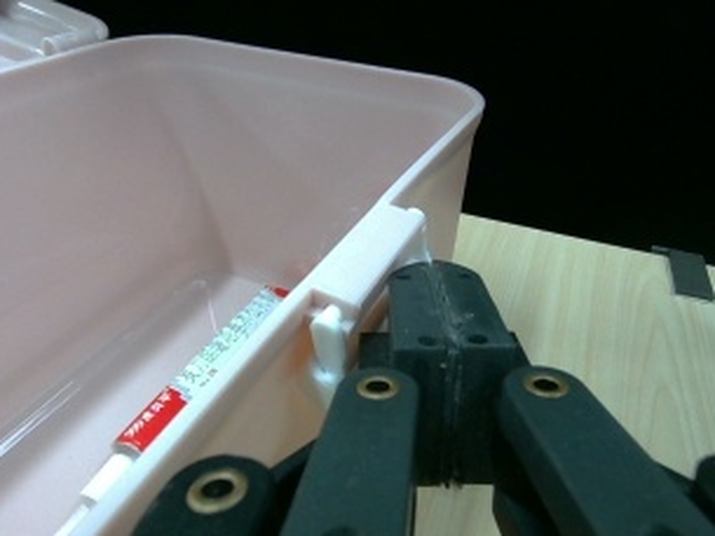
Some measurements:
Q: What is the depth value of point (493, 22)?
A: 25.5 in
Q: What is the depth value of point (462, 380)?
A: 2.9 in
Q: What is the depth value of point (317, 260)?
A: 10.0 in
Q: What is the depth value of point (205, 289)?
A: 11.1 in
